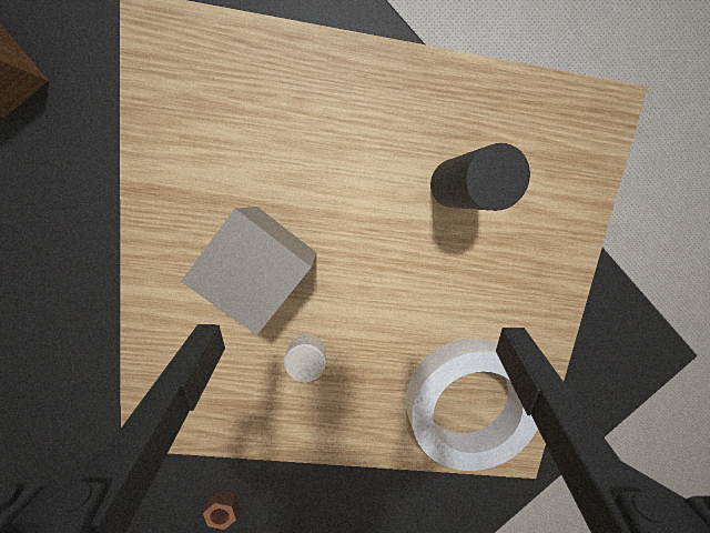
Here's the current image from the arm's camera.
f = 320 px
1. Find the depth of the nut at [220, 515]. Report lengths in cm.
It's about 29.6 centimeters away.
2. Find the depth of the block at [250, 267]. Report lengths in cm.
I'd estimate 20.0 centimeters.
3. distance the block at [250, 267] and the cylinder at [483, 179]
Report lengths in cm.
14.7 centimeters
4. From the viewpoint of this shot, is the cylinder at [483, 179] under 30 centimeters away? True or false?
True.
